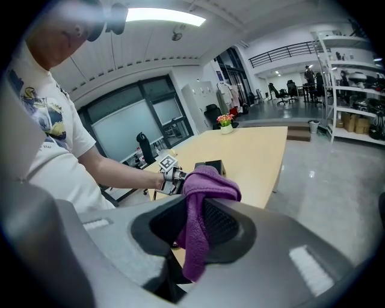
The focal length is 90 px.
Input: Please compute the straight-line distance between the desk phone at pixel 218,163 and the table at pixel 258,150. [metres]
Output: ~0.284 m
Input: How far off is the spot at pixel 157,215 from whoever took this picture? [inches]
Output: ~2.5 in
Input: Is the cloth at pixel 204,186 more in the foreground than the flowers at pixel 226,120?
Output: yep
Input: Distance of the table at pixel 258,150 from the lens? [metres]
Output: ~0.459 m
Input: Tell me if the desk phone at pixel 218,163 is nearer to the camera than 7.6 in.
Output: nope
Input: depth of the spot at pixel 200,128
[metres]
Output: ~2.556 m
